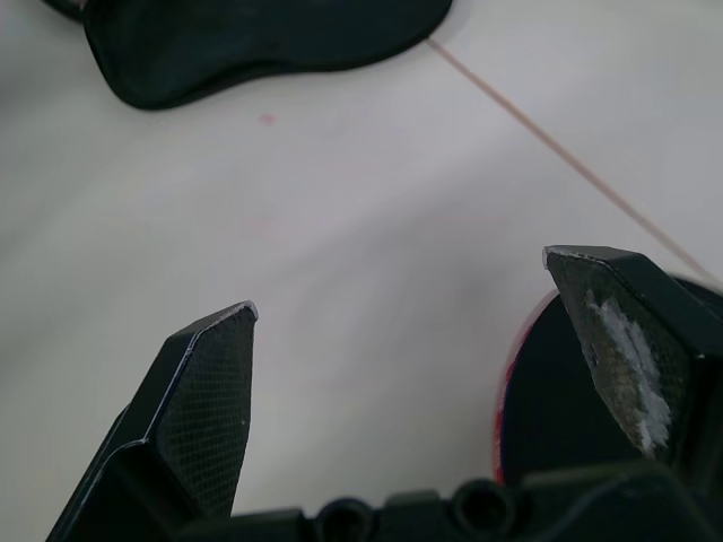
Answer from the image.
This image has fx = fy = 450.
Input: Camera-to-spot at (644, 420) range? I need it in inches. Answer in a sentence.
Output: The image puts the spot at (644, 420) at a depth of 2.7 inches.
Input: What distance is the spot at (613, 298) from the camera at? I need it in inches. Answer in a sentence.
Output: The distance from the camera to the spot at (613, 298) is 2.9 inches.
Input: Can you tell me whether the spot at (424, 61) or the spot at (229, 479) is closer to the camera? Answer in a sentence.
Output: Of the spot at (424, 61) and the spot at (229, 479), nearest the camera position is the spot at (229, 479).
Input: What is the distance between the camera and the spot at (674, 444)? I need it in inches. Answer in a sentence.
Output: The image puts the spot at (674, 444) at a depth of 2.5 inches.
